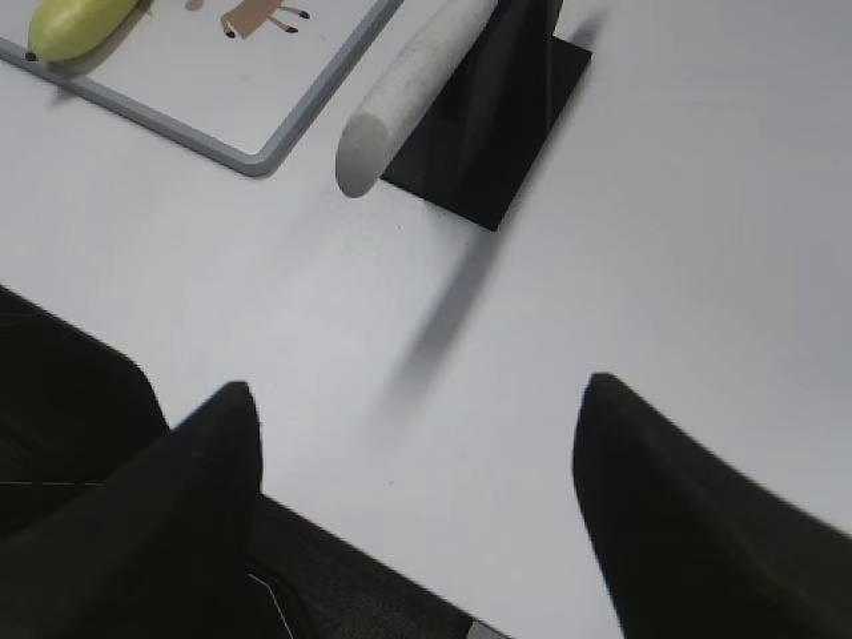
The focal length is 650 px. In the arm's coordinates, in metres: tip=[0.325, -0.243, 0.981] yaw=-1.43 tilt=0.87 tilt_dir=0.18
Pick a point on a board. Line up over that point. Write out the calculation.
Board: at (211, 73)
Going straight down, the gripper lands at: (435, 537)
Gap right in the picture ≈ -0.130 m
Gap up in the picture ≈ 0.269 m
Picture right, in the arm's axes = (cos(yaw), sin(yaw)) = (cos(-1.43), sin(-1.43)) = (0.140, -0.990)
Picture up, in the arm's axes = (-sin(yaw), cos(yaw)) = (0.990, 0.140)
Move = gap right · picture right + gap up · picture up = -0.130 · (0.140, -0.990) + 0.269 · (0.990, 0.140) = (0.248, 0.166) m
Goal = tip + move = (0.325, -0.243) + (0.248, 0.166) = (0.573, -0.077) m
Length of the move = √(0.248² + 0.166²) = 0.298 m
Lined up to begin with (within 0.02 m)? 0.298 ≥ 0.02, so no
